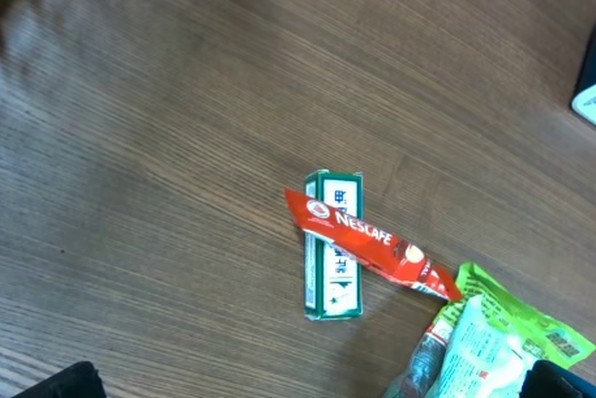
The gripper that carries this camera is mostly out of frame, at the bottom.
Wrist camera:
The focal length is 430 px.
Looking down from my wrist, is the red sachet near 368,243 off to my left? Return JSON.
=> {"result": false}
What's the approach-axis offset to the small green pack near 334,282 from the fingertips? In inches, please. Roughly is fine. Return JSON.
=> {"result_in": 6}
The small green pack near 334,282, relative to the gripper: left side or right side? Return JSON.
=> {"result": "right"}
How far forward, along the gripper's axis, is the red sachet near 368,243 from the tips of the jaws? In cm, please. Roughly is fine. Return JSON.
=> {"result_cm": 18}
